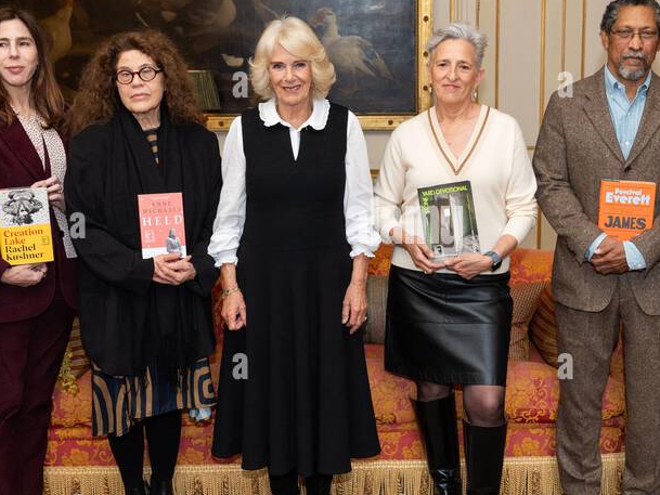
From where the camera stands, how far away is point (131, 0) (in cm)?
703

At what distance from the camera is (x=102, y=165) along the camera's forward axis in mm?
3091

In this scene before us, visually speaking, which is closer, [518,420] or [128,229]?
[128,229]

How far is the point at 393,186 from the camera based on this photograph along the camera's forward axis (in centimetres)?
320

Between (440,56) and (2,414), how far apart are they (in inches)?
82.6

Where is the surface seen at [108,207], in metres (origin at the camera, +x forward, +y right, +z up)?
(3.09, -0.76, 0.14)

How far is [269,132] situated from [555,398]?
66.2 inches

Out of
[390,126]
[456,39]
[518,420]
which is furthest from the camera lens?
[390,126]

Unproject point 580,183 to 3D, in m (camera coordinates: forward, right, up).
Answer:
(3.16, 0.93, 0.24)

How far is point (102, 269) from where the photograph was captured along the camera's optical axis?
307cm

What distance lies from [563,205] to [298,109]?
39.9 inches

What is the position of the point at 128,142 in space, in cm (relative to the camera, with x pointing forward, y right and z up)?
(310, -69, 36)

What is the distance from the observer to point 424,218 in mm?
3035

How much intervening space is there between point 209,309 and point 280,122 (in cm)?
75

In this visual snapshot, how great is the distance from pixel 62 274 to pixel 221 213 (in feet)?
2.24

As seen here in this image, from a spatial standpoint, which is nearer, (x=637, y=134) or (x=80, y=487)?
(x=637, y=134)

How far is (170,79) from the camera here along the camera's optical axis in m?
3.11

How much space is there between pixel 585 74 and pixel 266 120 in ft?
15.1

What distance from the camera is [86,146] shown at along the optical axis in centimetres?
309

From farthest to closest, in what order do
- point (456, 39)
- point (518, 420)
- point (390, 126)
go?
point (390, 126) → point (518, 420) → point (456, 39)

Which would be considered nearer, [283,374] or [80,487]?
[283,374]

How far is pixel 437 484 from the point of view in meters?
3.39

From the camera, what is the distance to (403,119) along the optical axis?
719 cm
